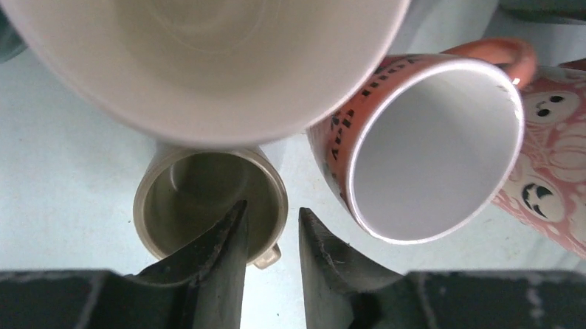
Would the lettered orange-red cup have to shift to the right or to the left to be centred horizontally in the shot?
Left.

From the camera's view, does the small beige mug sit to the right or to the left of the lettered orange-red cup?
Left.

